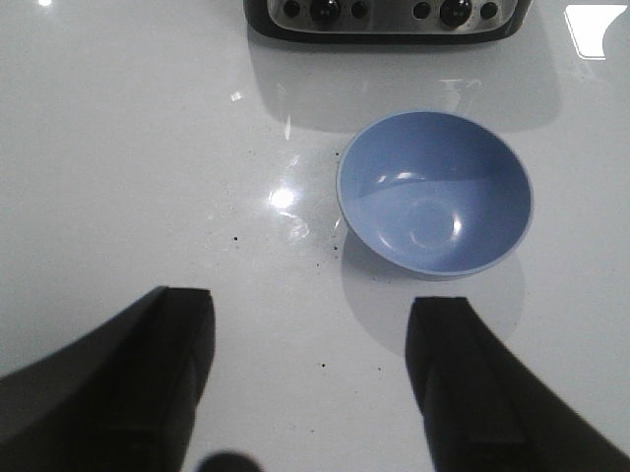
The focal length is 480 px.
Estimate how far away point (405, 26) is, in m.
0.44
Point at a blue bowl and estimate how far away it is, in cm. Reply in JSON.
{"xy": [434, 192], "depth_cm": 39.4}
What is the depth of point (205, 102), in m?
0.44
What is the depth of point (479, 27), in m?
0.44
